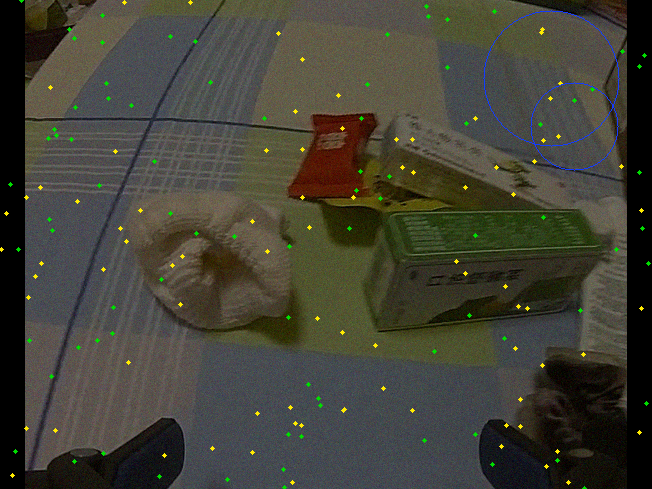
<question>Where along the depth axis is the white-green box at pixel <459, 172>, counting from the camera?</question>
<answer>~276 mm</answer>
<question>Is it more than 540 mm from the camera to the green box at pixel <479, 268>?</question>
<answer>No</answer>
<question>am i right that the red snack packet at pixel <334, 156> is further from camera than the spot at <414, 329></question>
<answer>Yes</answer>
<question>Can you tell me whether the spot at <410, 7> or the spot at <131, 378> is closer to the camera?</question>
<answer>The spot at <131, 378></answer>
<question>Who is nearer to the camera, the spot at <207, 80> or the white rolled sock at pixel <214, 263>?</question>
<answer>The white rolled sock at pixel <214, 263></answer>
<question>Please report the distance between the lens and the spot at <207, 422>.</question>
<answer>~213 mm</answer>
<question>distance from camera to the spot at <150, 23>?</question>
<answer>~443 mm</answer>
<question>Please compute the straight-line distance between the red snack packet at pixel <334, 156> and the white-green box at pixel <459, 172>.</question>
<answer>~77 mm</answer>
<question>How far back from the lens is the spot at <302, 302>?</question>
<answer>~260 mm</answer>
